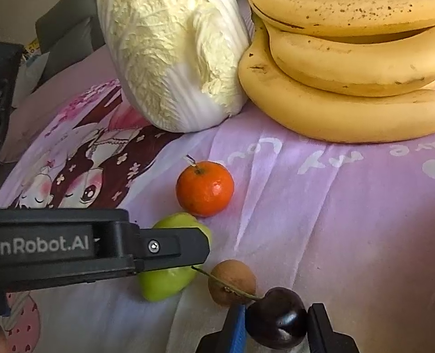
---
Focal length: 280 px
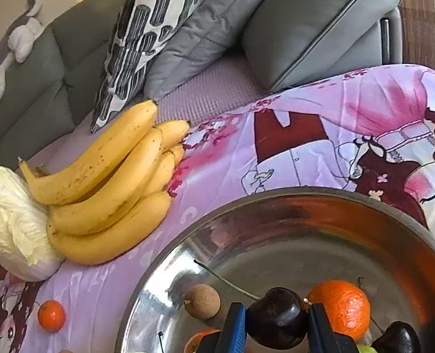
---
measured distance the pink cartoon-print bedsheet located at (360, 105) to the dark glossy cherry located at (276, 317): 28.7 centimetres
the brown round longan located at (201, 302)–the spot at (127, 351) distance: 6.9 centimetres
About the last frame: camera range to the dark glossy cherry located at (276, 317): 10.2 centimetres
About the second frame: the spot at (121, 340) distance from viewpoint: 17.3 centimetres
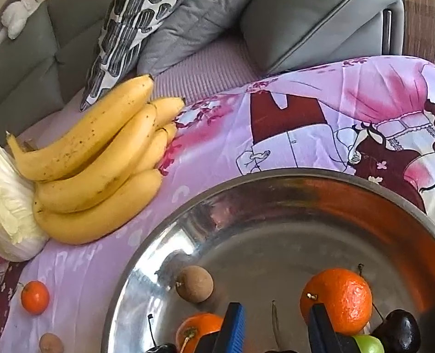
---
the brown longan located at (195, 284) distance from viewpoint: 17.7 centimetres
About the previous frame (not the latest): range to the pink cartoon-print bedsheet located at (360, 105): 30.1 centimetres
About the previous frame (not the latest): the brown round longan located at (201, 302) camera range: 18.2 centimetres
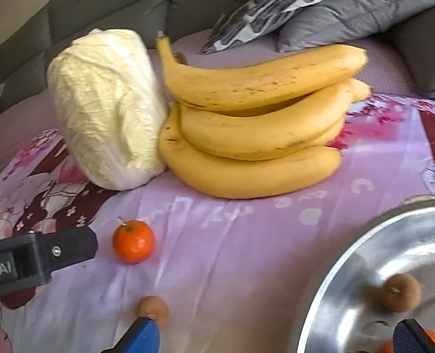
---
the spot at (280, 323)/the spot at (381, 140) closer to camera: the spot at (280, 323)
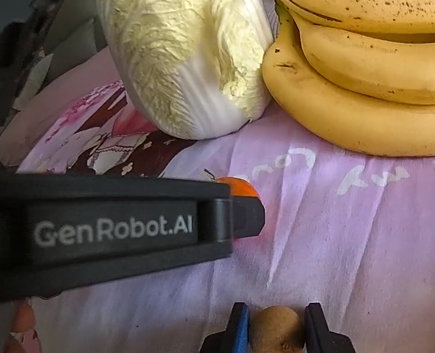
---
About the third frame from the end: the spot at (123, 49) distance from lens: 51.2 centimetres
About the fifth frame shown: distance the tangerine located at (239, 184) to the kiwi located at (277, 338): 8.0 centimetres
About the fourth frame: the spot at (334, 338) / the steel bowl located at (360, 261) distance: 5.1 centimetres
